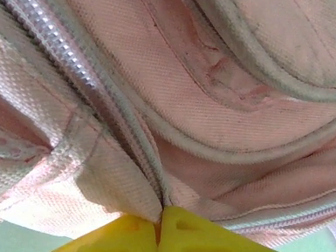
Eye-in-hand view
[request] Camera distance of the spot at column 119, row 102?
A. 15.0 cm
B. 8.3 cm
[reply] B
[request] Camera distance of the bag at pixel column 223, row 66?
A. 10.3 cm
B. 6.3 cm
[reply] A
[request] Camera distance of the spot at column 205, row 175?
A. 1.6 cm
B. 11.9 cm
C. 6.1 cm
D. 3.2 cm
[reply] B
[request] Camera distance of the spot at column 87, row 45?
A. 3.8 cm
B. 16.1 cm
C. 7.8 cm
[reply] C
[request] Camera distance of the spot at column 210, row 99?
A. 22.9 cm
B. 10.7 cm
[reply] B
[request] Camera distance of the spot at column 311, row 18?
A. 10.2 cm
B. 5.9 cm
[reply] A
